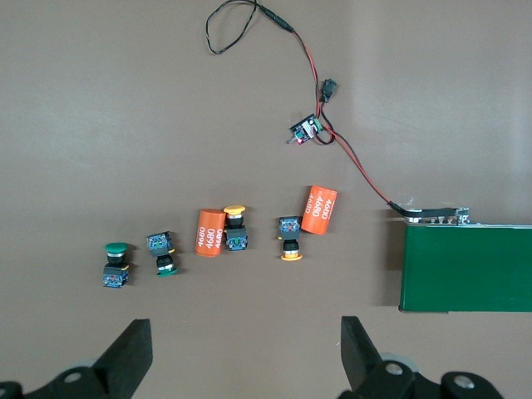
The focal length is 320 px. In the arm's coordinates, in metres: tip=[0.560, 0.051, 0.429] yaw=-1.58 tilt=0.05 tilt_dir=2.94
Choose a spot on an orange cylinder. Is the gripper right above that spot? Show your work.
Orange cylinder: pixel (320, 204)
Going straight down, the gripper lands at: (265, 204)
Offset right in the image ≈ 0.096 m
Offset up in the image ≈ 0.006 m
Image right, in the arm's axes = (cos(yaw), sin(yaw)) = (cos(-1.58), sin(-1.58)) = (-0.009, -1.000)
Image up, in the arm's axes = (-sin(yaw), cos(yaw)) = (1.000, -0.009)
Move = offset right × image right + offset up × image up = 0.096 × (-0.009, -1.000) + 0.006 × (1.000, -0.009) = (0.005, -0.096) m
Target = tip + move = (0.560, 0.051) + (0.005, -0.096) = (0.565, -0.045) m
Length of the move = √(0.005² + (-0.096)²) = 0.096 m
Lined up (within 0.02 m)? 0.096 ≥ 0.02, so no
